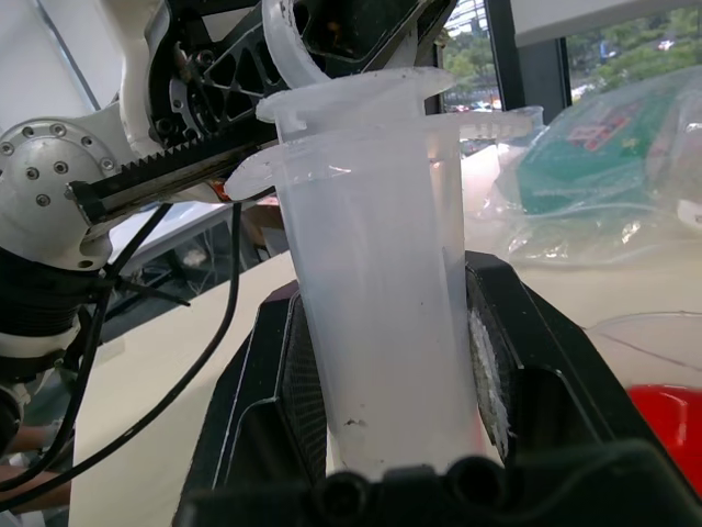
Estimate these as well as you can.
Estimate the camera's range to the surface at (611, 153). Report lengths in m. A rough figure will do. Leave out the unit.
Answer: 0.44
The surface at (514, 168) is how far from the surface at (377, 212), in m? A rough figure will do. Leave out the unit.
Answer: 0.48
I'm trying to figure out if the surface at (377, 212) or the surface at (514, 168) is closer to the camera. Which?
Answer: surface at (377, 212)
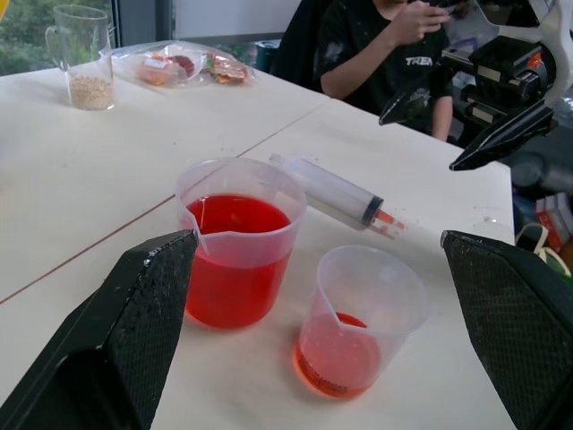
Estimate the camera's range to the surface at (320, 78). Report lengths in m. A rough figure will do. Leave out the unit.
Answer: 1.03
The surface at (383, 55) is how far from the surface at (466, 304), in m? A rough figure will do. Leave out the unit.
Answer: 0.96
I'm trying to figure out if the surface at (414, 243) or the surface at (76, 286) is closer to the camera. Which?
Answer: surface at (76, 286)
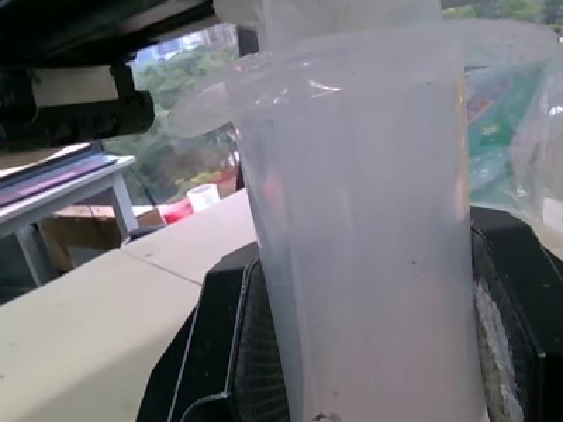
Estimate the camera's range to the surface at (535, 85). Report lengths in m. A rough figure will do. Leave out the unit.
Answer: 0.46
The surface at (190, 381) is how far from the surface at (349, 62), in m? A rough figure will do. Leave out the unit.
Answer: 0.04
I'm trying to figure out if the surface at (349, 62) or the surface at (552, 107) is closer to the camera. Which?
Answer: surface at (349, 62)
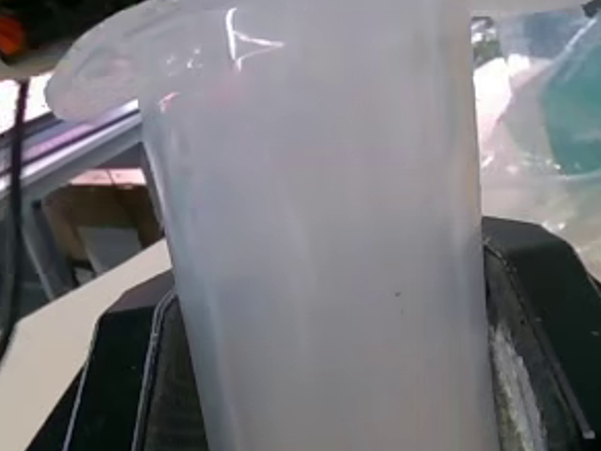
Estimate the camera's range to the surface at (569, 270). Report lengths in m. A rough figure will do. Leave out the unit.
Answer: 0.08
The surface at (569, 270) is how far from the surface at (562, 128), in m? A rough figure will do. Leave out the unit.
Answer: 0.43
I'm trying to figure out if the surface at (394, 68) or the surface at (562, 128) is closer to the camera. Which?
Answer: surface at (394, 68)
